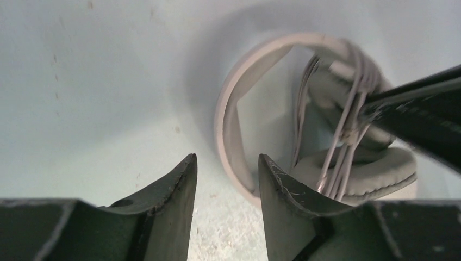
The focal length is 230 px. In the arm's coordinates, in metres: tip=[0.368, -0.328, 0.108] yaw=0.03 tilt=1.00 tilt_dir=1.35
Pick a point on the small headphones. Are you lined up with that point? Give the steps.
Small headphones: pixel (383, 168)
Where the gripper would land if lowered straight down: (196, 154)
Error right in the image ≈ 0.145 m
Error up in the image ≈ -0.011 m
Image right, in the arm's axes = (cos(yaw), sin(yaw)) = (cos(0.03), sin(0.03)) = (1.000, 0.030)
Image up, in the arm's axes = (-sin(yaw), cos(yaw)) = (-0.030, 1.000)
Move = error right × image right + error up × image up = 0.145 × (1.000, 0.030) + (-0.011) × (-0.030, 1.000) = (0.145, -0.007) m
New position = tip + move = (0.368, -0.328) + (0.145, -0.007) = (0.513, -0.335) m
Length of the move = √(0.145² + (-0.007)²) = 0.145 m
Lined up (within 0.02 m)? 0.145 ≥ 0.02, so no
